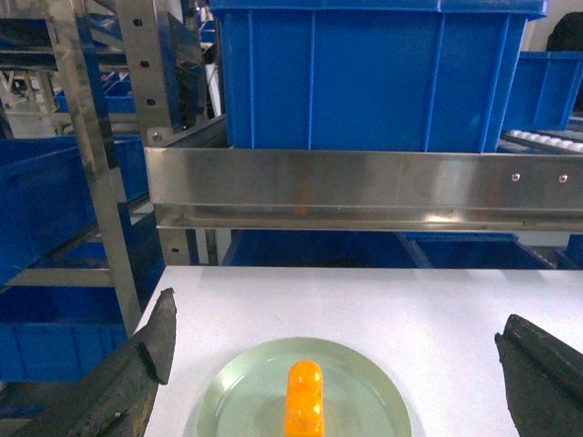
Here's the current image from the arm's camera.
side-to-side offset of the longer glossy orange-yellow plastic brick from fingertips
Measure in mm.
4 mm left, approximately.
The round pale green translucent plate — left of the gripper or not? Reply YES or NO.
YES
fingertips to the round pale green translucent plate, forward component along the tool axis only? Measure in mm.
That'd be 167 mm.
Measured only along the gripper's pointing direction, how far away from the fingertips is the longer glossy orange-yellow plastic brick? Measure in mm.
Still 131 mm.
